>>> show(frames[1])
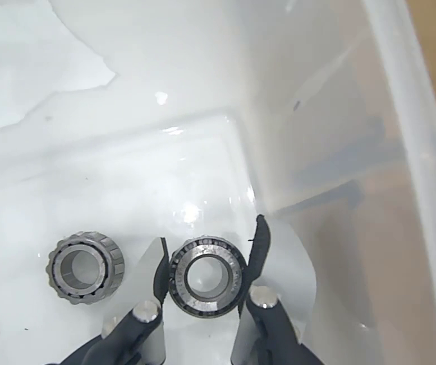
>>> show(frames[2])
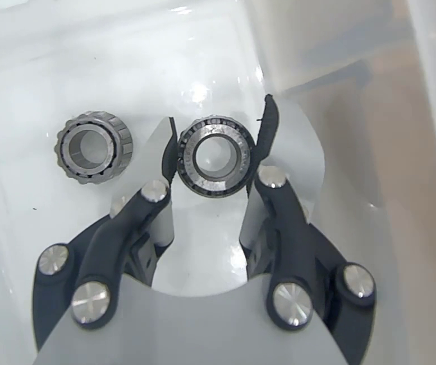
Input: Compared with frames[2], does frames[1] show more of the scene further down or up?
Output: Up.
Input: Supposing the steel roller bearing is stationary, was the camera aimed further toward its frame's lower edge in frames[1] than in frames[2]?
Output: No.
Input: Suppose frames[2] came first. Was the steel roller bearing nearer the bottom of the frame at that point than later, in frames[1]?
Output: No.
